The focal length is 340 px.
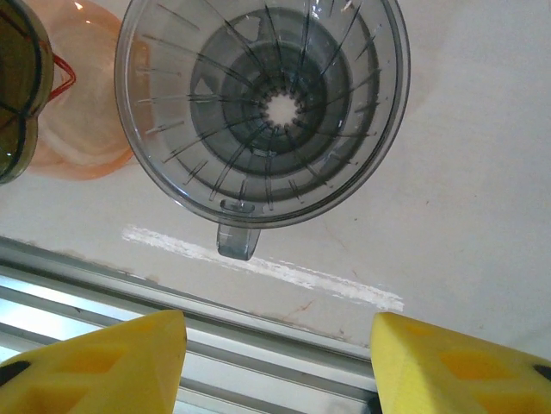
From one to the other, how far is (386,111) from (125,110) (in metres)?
0.095

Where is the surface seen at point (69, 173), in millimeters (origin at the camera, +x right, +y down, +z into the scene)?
(-138, -22, 226)

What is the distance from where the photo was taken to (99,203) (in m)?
0.227

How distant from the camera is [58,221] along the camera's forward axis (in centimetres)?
23.4

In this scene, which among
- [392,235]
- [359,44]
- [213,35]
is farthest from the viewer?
[392,235]

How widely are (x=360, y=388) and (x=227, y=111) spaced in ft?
0.633

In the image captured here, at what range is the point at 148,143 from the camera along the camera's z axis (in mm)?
132

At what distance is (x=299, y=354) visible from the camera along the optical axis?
224 millimetres

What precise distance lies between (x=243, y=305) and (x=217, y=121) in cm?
12.2

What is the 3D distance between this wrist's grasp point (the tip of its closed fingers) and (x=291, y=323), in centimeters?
13.4

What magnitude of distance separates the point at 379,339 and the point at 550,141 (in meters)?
0.169

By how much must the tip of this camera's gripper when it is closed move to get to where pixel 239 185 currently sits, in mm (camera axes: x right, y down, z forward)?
(-16, -43, 52)

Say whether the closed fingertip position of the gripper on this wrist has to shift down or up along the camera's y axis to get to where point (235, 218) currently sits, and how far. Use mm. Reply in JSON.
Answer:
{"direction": "up", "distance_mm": 29}

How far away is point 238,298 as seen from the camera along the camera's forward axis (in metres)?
0.223

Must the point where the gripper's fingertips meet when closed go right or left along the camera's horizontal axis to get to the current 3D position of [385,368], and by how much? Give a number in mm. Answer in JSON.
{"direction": "right", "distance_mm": 26}

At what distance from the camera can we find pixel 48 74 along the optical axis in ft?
0.401

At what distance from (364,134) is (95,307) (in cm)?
22.3

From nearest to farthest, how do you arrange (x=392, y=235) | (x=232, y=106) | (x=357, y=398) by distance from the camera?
(x=232, y=106)
(x=392, y=235)
(x=357, y=398)

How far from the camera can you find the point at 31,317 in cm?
25.3

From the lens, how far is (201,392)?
0.792 ft

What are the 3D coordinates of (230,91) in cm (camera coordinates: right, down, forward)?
(-2.2, -5.9, 17.4)

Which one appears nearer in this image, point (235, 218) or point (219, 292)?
point (235, 218)

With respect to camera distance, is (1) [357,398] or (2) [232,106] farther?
(1) [357,398]

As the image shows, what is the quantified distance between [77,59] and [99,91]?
2.4cm

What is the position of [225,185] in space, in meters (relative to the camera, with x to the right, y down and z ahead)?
(-0.020, -0.009, 0.144)

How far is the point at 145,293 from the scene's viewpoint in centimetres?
23.3
